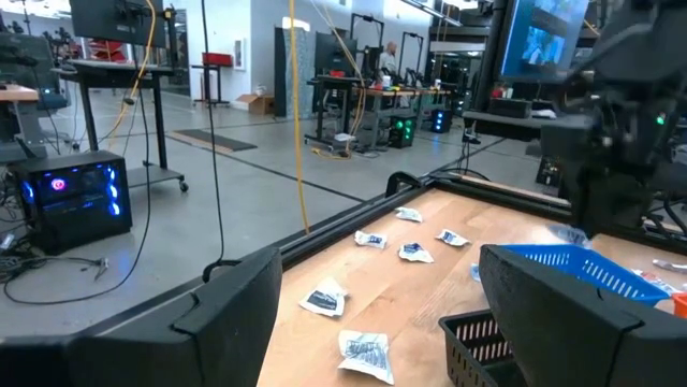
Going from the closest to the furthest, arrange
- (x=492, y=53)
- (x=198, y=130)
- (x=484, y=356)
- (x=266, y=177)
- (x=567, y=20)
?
(x=484, y=356)
(x=492, y=53)
(x=567, y=20)
(x=266, y=177)
(x=198, y=130)

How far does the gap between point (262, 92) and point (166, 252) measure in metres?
3.712

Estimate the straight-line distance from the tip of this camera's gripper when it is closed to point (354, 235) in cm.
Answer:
42.4

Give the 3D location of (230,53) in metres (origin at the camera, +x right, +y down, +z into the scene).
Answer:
(-1.639, -2.023, 4.876)

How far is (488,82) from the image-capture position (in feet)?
3.403

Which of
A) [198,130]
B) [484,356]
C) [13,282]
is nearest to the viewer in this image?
[484,356]

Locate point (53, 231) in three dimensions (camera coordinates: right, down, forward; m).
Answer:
(-1.414, 0.167, 1.656)

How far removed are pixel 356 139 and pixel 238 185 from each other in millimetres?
1758

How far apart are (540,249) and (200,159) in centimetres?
323.0

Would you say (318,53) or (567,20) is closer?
(567,20)

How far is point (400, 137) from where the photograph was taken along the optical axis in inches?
162.60

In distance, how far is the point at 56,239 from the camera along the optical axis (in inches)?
65.77

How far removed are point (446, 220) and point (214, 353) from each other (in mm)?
593

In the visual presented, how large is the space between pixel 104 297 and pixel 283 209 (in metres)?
1.128

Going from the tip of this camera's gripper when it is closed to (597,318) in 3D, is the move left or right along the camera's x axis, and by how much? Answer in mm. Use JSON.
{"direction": "right", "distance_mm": 35}

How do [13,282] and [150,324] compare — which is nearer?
[150,324]

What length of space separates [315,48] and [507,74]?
354.4 centimetres

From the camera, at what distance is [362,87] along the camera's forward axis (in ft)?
12.539

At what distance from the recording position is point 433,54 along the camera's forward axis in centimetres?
443.0

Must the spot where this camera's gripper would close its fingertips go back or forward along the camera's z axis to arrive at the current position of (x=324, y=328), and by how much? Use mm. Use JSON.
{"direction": "forward", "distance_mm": 230}

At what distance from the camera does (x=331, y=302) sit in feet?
1.221

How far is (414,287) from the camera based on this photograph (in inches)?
16.51

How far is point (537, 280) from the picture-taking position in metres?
0.078

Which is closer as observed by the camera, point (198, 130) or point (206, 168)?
point (206, 168)

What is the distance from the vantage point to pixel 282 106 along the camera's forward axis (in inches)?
197.69

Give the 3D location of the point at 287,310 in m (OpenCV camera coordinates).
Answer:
(-0.062, 0.118, 0.361)

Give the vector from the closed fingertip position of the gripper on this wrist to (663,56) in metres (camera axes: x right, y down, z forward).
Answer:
(0.220, -0.121, 0.140)
